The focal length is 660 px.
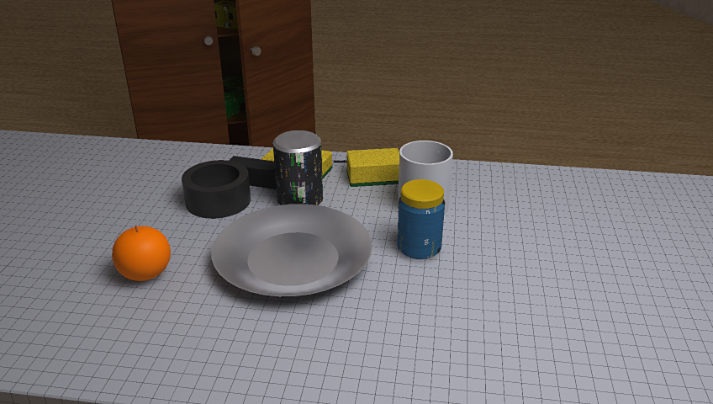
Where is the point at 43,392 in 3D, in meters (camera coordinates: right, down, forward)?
(-0.343, 0.208, 0.724)

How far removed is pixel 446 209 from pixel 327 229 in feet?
0.628

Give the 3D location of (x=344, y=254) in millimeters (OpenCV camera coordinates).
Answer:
(-17, 74, 931)

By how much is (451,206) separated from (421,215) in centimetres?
17.8

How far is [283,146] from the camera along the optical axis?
992 mm

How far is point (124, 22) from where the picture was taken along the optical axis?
1910 mm

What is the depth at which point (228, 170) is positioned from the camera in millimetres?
1081

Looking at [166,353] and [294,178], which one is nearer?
[166,353]

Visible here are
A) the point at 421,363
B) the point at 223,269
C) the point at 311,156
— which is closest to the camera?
the point at 421,363

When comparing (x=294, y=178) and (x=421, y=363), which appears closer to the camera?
(x=421, y=363)

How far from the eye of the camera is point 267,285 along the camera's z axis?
0.871 meters

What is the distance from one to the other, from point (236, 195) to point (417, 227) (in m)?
0.299

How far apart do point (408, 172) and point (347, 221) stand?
0.117 meters

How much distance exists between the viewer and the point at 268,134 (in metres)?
2.079

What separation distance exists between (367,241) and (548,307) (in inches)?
10.16

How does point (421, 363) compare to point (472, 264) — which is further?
point (472, 264)

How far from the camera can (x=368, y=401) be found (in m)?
0.713

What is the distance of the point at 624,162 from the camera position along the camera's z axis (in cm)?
255.4

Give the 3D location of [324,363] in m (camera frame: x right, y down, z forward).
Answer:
(-0.036, 0.185, 0.761)

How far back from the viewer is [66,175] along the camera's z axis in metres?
1.145

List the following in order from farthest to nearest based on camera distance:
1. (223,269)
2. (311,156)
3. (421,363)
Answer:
1. (311,156)
2. (223,269)
3. (421,363)

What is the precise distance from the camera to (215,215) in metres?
1.022
